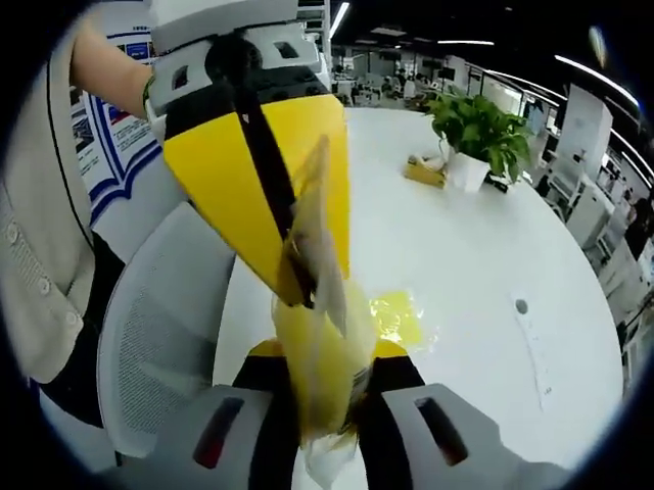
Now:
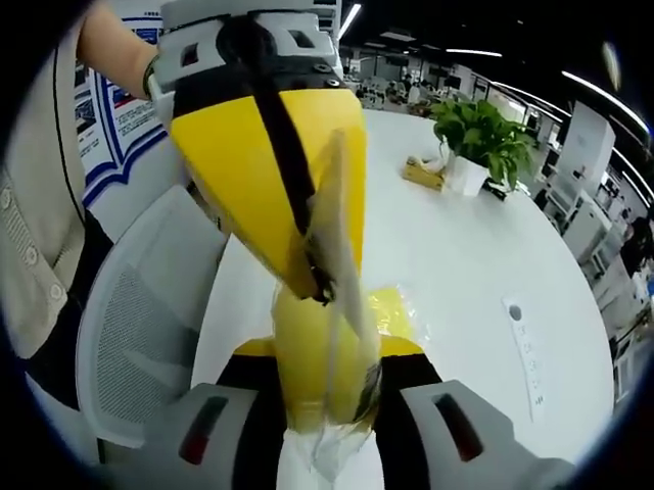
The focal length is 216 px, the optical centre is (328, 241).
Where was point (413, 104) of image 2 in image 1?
[409, 98]
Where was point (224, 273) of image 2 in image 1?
[236, 284]
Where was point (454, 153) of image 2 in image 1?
[454, 150]
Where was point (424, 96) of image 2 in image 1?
[420, 90]
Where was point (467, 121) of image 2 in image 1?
[465, 117]
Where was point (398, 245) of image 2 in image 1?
[403, 246]
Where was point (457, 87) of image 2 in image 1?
[451, 78]
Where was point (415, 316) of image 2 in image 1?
[423, 318]
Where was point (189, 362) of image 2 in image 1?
[208, 374]
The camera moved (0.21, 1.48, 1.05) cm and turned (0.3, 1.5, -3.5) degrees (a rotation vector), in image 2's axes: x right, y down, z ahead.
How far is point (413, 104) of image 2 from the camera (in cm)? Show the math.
Match in image 1: (409, 98)
Lens distortion: too large to triangulate
Estimated depth ~ 446.5 cm
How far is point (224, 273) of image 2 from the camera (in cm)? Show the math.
Match in image 1: (236, 284)
Lens distortion: too large to triangulate
Estimated depth ~ 36.7 cm
